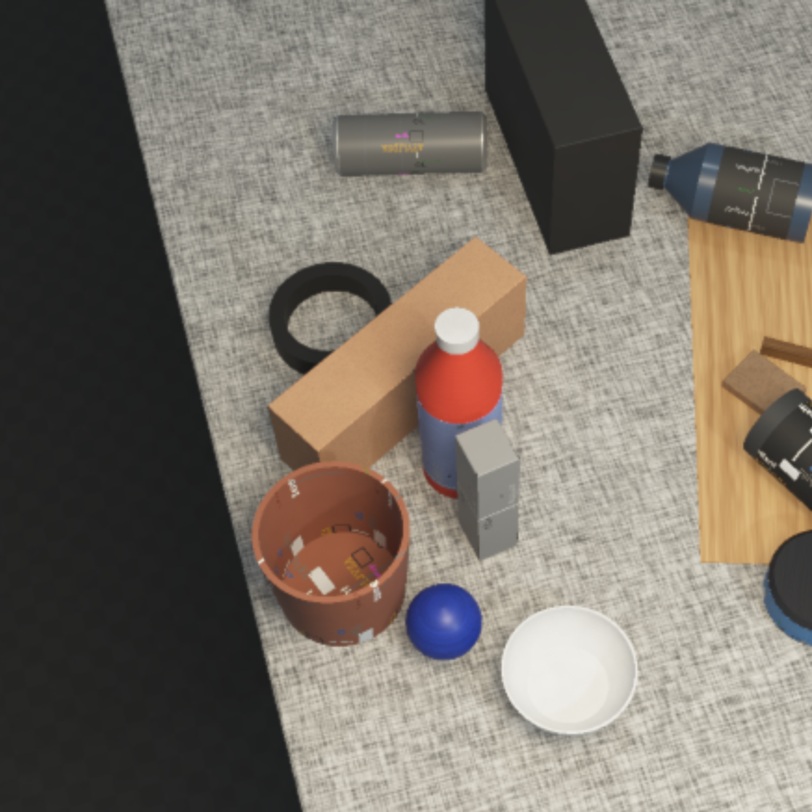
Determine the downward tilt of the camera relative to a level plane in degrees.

59°

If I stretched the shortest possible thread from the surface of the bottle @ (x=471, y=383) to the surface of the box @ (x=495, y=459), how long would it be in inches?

0.6 inches

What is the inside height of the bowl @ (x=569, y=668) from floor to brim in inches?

1.2 inches

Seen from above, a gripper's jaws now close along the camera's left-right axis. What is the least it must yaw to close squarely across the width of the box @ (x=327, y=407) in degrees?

51°

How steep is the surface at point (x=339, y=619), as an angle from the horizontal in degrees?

85°

